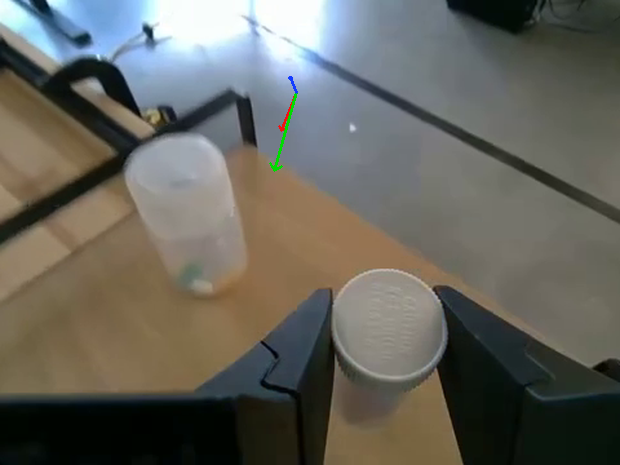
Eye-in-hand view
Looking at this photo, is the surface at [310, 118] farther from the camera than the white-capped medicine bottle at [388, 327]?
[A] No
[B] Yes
B

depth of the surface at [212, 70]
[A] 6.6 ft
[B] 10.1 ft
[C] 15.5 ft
A

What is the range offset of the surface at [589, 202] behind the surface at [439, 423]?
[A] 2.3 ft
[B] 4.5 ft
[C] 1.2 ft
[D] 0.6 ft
B

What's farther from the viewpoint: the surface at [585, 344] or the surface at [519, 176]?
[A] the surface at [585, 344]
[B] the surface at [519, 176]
B

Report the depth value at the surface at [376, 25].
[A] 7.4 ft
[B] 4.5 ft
A

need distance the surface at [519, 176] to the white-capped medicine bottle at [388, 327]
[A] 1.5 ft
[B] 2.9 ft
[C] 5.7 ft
C

